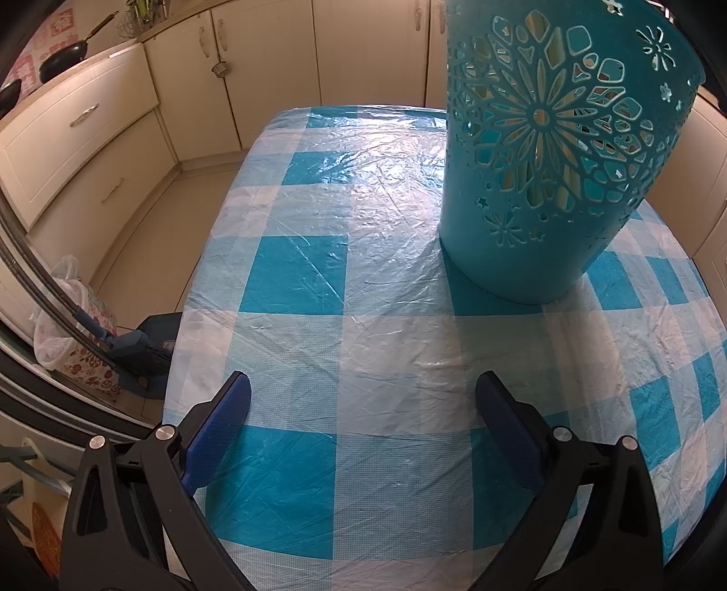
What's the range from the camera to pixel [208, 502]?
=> That's 3.2 inches.
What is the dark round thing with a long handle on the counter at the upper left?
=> It is a frying pan.
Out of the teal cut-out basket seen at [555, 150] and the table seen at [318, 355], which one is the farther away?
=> The table is the more distant one.
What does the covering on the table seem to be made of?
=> Thin, shiny plastic
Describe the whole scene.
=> A two-fingered gripper reaches over a table with a checked cloth in a kitchen, where a container with flower-shaped holes stands towards the right. Behind the table are pale cabinets and drawers beneath a counter. A patterned bin with a plastic bag sits on the tiled floor to the left.
